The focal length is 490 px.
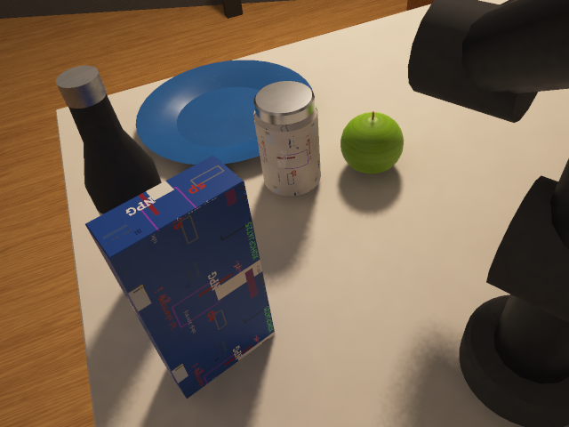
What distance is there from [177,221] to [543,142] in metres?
0.497

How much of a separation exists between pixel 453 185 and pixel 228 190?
1.128 ft

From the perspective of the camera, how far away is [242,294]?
38.7 cm

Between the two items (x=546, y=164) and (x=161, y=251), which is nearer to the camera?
(x=161, y=251)

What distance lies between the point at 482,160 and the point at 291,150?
241mm

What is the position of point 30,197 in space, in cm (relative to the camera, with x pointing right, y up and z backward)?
(-105.4, 6.5, -205.2)

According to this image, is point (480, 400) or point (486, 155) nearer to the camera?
point (480, 400)

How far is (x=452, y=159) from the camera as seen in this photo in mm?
599

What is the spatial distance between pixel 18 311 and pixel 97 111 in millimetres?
1551

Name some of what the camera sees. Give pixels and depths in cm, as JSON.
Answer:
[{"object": "plate", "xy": [208, 111], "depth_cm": 71.0}, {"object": "box", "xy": [190, 270], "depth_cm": 33.3}, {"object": "jar", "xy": [288, 137], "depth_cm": 51.1}]

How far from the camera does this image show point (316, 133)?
1.746ft

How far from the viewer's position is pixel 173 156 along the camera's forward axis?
0.625m

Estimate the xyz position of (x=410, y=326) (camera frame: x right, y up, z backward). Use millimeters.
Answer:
(114, -103, -449)

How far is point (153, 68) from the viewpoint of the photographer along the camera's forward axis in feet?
8.872

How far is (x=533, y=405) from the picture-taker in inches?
14.11

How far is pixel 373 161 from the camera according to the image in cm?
55.4

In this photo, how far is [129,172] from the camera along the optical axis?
1.300 ft

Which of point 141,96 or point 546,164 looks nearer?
point 546,164
